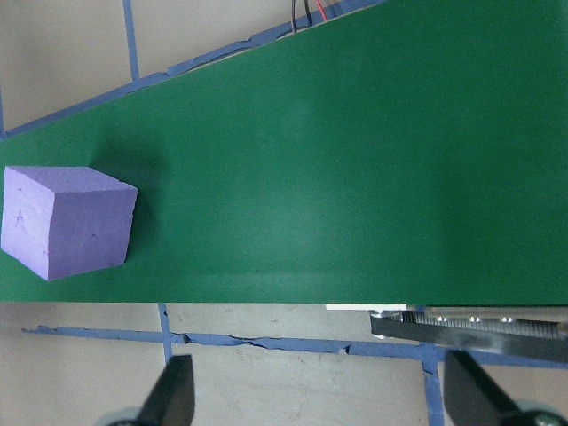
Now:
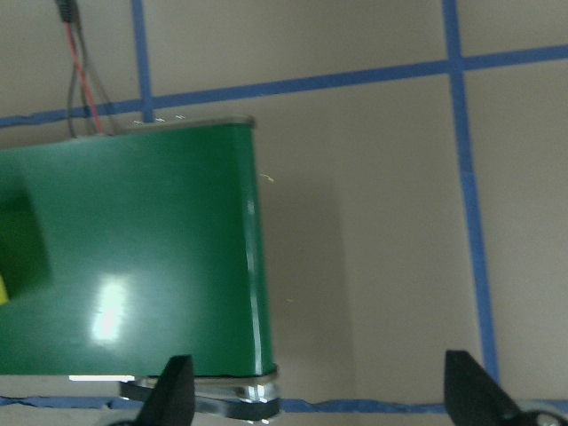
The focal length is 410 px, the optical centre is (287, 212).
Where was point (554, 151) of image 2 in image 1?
out of view
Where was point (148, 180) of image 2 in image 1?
[423, 52]
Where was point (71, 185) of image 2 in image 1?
[322, 76]
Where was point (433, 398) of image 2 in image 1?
out of view
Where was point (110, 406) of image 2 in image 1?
[347, 351]
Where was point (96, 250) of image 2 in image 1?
[356, 151]
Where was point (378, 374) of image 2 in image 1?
out of view
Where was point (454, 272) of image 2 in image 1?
out of view
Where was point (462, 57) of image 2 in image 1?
out of view
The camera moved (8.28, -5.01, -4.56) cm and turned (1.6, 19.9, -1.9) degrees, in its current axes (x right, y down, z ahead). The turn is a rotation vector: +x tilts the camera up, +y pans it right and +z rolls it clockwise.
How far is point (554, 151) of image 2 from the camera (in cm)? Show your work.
Same point in image 1: out of view, so can't triangulate
Depth ≈ 28.1 cm
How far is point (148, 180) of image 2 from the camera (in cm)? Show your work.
Same point in image 1: (423, 52)
Lens distortion: small
Corrected for the turn = (423, 52) rotated by (-1.6, -19.9, 1.9) degrees = (280, 75)
Disparity in x = 280 - 148 = 132 px
Pixels from centre = 280 - 287 = -7 px
Depth = (focal length × move right - pixels from centre × move ahead) / disparity = (410 × 8.28 - (-7) × (-4.56)) / 132 = (3394.8 - 31.92) / 132 = 3362.88 / 132 = 25.5 cm
